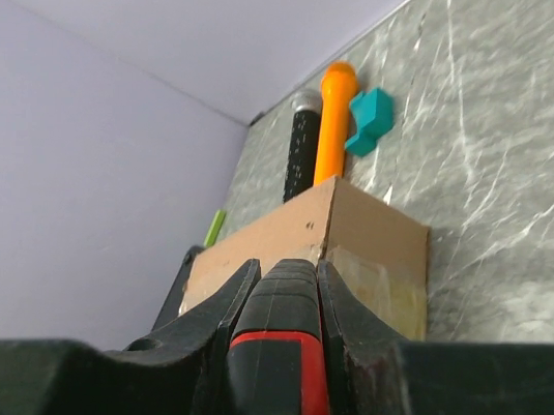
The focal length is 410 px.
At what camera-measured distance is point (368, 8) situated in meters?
0.595

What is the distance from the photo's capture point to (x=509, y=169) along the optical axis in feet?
0.940

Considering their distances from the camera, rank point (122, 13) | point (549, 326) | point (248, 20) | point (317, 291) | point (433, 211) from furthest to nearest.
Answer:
point (122, 13) > point (248, 20) > point (433, 211) > point (549, 326) > point (317, 291)

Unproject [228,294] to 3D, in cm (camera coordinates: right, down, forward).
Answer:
(-1.3, 2.3, 11.0)

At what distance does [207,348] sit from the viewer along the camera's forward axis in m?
0.073

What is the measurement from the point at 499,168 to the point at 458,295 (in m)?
0.101

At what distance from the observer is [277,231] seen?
32.9 centimetres

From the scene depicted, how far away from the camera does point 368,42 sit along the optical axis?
58.2 centimetres

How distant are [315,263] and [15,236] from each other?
0.643 meters

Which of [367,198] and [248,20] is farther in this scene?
[248,20]

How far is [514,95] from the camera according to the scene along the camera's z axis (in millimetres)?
312

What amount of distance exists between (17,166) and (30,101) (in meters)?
0.122

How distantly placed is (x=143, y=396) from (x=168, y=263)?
80.3cm

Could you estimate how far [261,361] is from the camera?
0.235 feet

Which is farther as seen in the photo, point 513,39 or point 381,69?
point 381,69

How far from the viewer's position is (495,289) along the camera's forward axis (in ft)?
0.845

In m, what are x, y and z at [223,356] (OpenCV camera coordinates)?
(-0.010, 0.029, 0.078)

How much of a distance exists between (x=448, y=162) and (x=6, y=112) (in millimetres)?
745

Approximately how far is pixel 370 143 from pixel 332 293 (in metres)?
0.367

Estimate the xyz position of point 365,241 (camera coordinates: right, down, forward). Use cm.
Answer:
(6.2, 2.4, 28.0)

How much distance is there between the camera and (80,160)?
782 millimetres

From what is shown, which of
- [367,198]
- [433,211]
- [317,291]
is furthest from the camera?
[433,211]

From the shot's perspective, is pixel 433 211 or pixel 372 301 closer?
pixel 372 301
